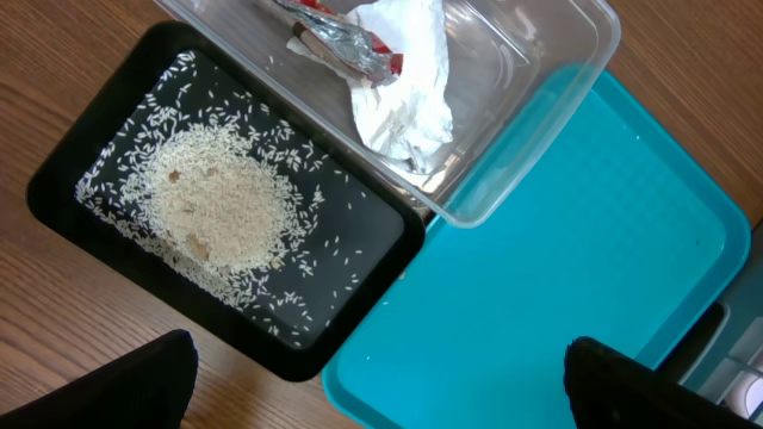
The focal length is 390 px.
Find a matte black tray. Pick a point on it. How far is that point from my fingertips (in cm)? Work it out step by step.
Where the fingertips would meet: pixel (379, 352), depth ≈ 9.5 cm
Matte black tray: pixel (295, 362), depth ≈ 37.0 cm
Forward = object depth - fingertip depth = 37.0 - 9.5 = 27.5 cm
Right of the fingertips ≈ -8.4 cm
Down from the fingertips ≈ 10.7 cm
Distance = sqrt(forward^2 + right^2 + down^2) = sqrt(27.5^2 + (-8.4)^2 + 10.7^2) = 30.7 cm
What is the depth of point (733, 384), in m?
0.372
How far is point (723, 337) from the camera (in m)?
0.393
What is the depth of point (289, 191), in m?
0.349
